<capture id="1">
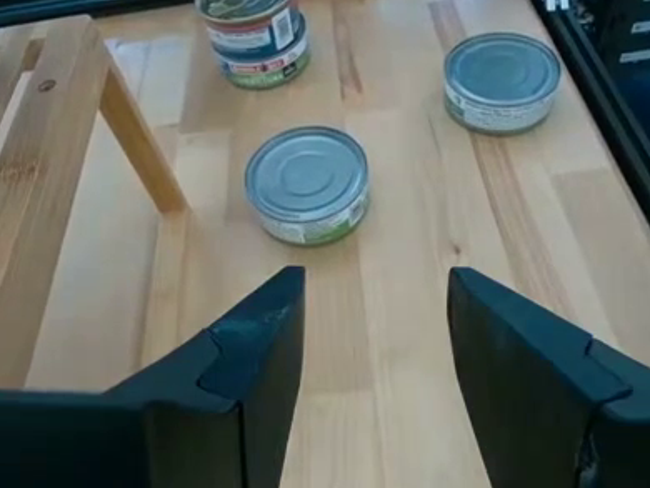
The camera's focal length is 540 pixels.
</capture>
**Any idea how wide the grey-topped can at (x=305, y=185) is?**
I'd estimate 3 inches.

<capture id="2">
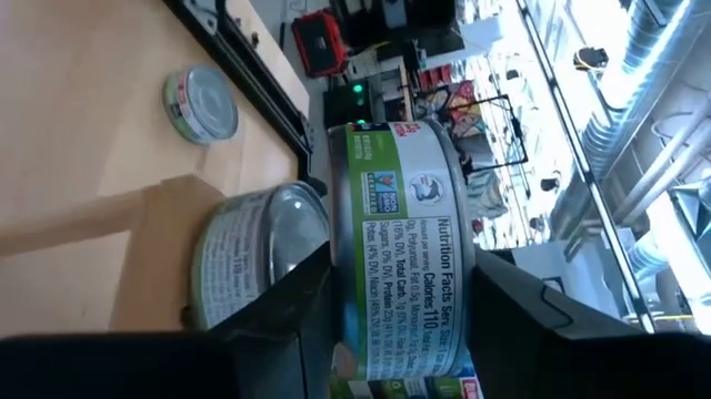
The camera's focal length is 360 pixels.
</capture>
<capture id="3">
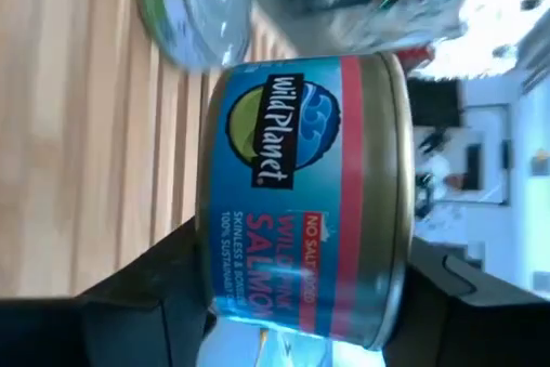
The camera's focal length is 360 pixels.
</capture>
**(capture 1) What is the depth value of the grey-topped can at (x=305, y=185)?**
Somewhere near 14 inches.

